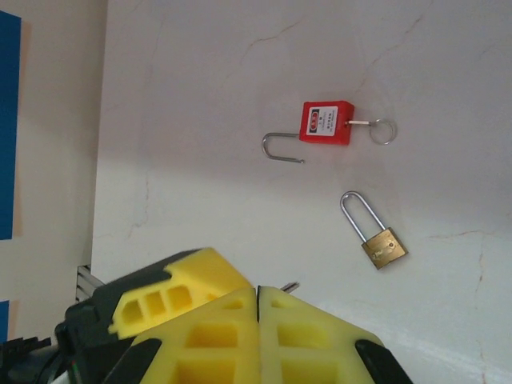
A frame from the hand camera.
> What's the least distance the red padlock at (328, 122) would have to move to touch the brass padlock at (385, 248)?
4.3 cm.
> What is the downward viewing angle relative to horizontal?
50 deg.
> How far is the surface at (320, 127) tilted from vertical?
88 deg.
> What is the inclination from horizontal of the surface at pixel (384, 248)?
5 deg.
